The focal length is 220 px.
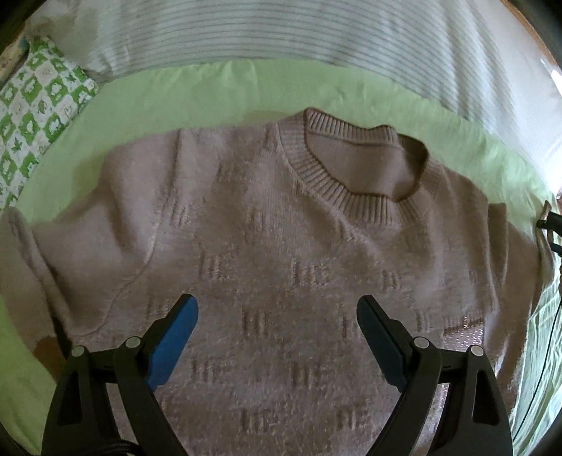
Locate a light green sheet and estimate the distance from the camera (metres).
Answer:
(195,91), 0.209 metres

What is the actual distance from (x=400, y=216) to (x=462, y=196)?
0.362 feet

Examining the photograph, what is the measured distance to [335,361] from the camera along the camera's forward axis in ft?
0.426

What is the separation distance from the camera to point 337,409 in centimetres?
11.3

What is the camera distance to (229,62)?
0.219 m

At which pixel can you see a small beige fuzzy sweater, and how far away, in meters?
[281, 224], 0.163 meters

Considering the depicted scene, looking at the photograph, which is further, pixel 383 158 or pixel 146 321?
pixel 383 158

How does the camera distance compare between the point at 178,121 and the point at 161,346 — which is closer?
the point at 161,346

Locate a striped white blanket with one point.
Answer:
[281, 27]

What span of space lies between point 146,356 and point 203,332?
0.245 feet

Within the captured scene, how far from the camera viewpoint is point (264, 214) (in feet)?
0.540

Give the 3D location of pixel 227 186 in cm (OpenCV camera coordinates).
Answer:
(-4.1, -3.3, 16.9)

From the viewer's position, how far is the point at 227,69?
0.217m

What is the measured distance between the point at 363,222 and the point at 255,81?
0.646 feet

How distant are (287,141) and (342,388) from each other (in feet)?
0.678

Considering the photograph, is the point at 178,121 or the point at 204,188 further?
the point at 178,121

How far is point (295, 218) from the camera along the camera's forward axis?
6.55 inches

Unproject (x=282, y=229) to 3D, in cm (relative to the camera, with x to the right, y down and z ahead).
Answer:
(0.1, 0.1, 16.2)

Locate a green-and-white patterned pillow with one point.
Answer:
(33, 114)

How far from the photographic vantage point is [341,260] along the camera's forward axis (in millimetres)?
158

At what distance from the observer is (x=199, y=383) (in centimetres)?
11.6
